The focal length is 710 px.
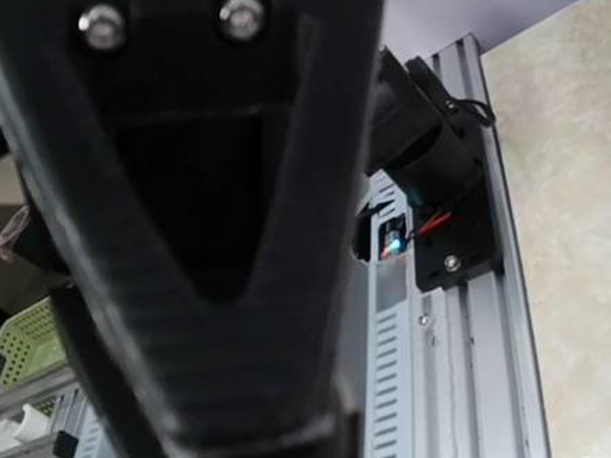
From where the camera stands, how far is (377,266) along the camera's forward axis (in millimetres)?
598

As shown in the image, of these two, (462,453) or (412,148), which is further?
(412,148)

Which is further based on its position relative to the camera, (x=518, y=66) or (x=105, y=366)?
(x=518, y=66)

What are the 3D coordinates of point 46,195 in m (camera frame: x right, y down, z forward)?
(-0.033, -0.004, 0.087)

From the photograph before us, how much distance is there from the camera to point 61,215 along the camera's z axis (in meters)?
0.085

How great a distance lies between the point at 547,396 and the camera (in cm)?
41.8

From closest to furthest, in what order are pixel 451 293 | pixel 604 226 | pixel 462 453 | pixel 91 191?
1. pixel 91 191
2. pixel 462 453
3. pixel 604 226
4. pixel 451 293

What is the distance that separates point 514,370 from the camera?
17.53 inches

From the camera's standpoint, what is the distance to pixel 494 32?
72.2 cm

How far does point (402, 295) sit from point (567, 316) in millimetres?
144

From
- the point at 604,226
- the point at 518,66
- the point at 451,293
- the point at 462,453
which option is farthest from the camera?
the point at 518,66

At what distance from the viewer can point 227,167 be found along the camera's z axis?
0.117m

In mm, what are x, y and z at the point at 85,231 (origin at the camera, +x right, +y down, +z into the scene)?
(-27, 0, 83)

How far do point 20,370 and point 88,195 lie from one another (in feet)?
4.109

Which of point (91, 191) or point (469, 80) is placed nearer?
point (91, 191)

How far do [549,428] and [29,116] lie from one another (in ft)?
1.264

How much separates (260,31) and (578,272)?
0.405 metres

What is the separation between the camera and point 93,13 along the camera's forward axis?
3.87 inches

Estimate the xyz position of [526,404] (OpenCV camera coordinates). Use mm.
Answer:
(136, 108, 424)

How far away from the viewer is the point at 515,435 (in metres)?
0.416

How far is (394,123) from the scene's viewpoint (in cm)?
49.2

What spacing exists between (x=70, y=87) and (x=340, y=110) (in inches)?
1.48

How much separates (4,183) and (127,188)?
94mm
